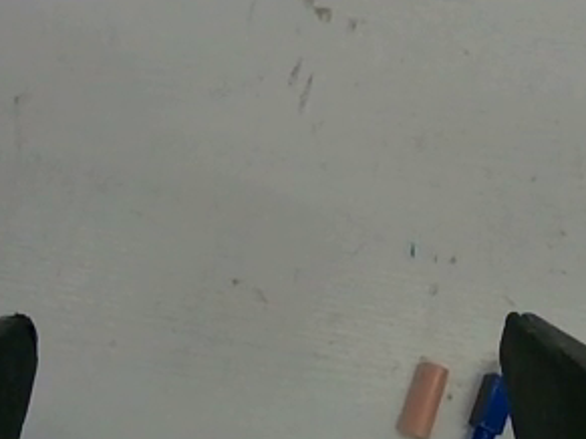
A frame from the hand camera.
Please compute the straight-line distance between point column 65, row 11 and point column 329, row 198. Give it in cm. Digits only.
14.6

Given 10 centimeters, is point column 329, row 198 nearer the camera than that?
No

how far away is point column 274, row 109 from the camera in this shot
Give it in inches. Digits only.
13.8

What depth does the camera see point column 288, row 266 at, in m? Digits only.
0.334

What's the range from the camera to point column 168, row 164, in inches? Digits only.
13.4

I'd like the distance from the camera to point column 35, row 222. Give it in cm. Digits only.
33.0

